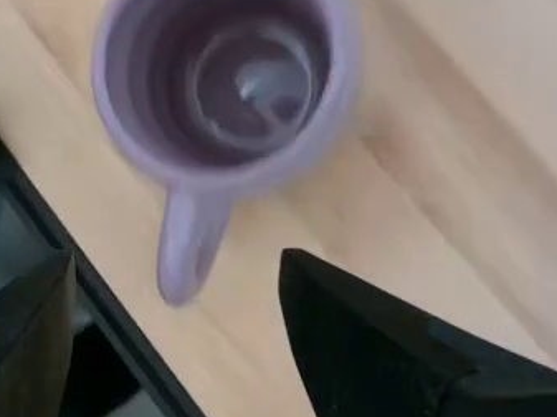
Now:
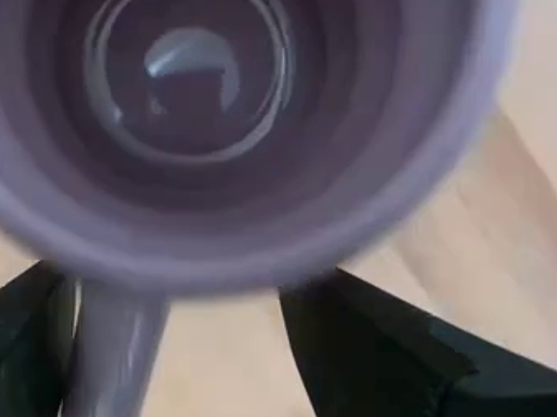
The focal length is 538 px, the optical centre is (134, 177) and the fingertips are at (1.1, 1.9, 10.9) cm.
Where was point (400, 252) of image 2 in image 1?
[418, 202]
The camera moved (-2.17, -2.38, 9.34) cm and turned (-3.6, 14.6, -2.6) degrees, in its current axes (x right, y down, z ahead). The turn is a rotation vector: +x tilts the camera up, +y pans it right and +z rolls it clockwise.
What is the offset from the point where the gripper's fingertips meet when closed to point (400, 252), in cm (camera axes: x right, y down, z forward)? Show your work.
Match in image 1: (418, 202)
Lens distortion: small
With the camera's turn undone = (418, 202) rotated by (3.6, -14.6, 2.6) degrees = (260, 176)
Shift in x = 260 - 400 = -140 px
Pixels from centre = 260 - 134 = 126 px
Depth = (focal length · move right - pixels from centre · move ahead) / shift = (538 · (-2.17) - 126 · 9.34) / (-140) = (-1167.46 - 1176.84) / (-140) = -2344.3 / (-140) = 16.7 cm
Right of the camera = (x - centre x) · depth / focal length = (400 - 134) · 16.7 / 538 = 8.3 cm
Down from the camera = (y - centre y) · depth / focal length = (252 - 177) · 16.7 / 538 = 2.3 cm
Offset = (right, down, depth) - fingertips = (8.3, 2.3, 16.7) - (1.1, 1.9, 10.9) = (7.2, 0.4, 5.8) cm
If I closed now, would that point be between the fingertips? no
